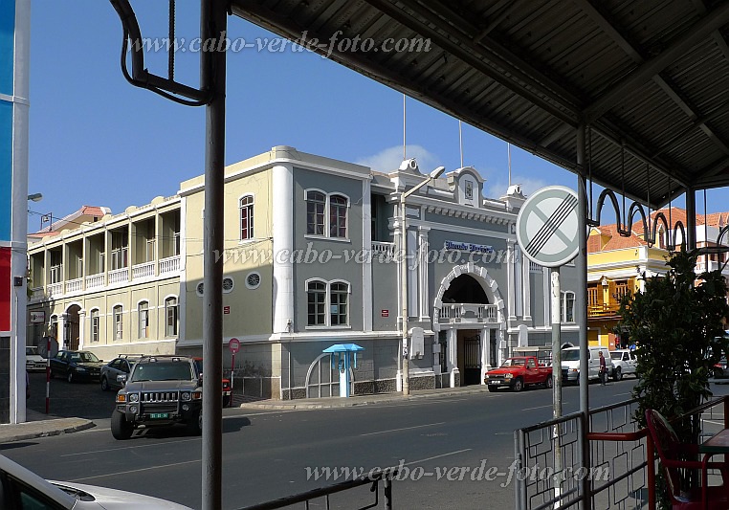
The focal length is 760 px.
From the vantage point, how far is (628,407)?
24.3ft

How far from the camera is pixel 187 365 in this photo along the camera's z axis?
19.0 m

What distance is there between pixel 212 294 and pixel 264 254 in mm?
28575

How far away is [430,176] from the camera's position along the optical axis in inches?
1437

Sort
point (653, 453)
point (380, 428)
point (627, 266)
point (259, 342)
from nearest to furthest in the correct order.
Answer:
point (653, 453)
point (380, 428)
point (259, 342)
point (627, 266)

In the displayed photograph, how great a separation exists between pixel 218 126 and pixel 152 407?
49.8ft

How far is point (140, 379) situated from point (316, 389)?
13.9 metres

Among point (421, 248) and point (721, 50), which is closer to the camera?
point (721, 50)

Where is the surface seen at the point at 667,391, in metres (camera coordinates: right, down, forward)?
(2.70, 1.22, 6.76)

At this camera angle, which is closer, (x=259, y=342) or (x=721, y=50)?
(x=721, y=50)

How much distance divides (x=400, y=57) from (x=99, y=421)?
21886mm

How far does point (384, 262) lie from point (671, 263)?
28.2 metres

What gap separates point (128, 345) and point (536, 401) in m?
23.2

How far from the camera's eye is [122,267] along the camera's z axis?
43031mm

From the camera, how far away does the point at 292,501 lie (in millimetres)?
3461

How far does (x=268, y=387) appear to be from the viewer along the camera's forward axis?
3086cm

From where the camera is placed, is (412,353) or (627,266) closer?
(412,353)

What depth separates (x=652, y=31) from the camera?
592 centimetres

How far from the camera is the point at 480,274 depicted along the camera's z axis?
40.0 metres

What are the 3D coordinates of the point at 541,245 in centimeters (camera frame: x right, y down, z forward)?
(142, -8, 606)

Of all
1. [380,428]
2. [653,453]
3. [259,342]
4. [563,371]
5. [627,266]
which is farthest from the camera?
[627,266]

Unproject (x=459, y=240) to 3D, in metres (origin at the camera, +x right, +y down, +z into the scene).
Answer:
(4.87, -0.73, 38.84)

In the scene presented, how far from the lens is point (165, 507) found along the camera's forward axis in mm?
4660
